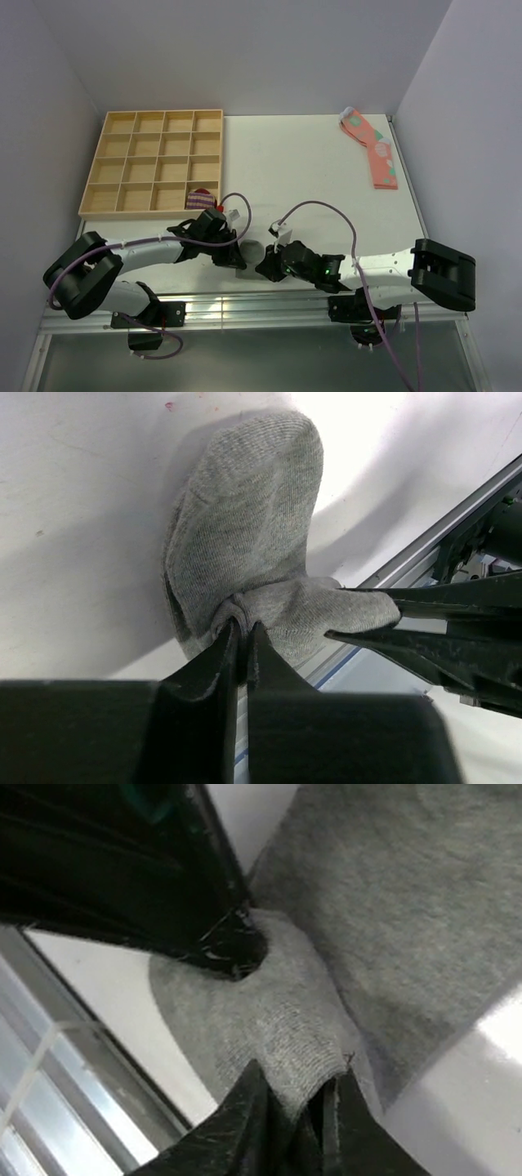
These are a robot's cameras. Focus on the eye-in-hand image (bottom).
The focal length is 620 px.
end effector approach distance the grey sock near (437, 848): 2.2 in
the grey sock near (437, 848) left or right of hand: right
